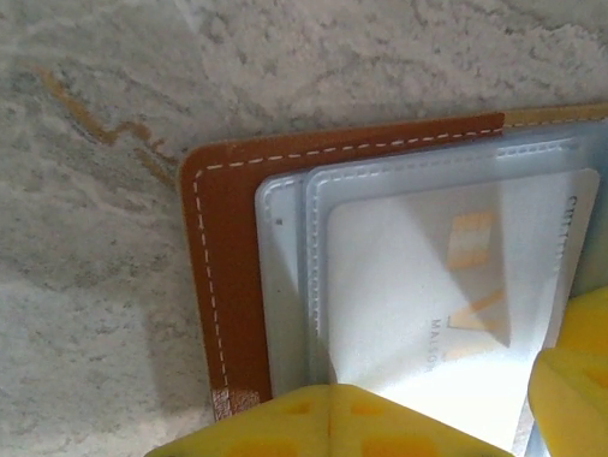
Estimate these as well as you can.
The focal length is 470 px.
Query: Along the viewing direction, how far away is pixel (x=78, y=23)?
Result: Approx. 2.5 in.
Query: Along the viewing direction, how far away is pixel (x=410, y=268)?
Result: Approx. 3.3 in.
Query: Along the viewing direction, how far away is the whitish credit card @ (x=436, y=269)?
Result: Approx. 3.4 in.
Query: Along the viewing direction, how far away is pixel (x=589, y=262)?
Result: Approx. 3.9 in.
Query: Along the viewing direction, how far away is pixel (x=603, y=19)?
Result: Approx. 3.3 in.
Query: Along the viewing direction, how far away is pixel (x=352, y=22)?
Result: Approx. 2.8 in.
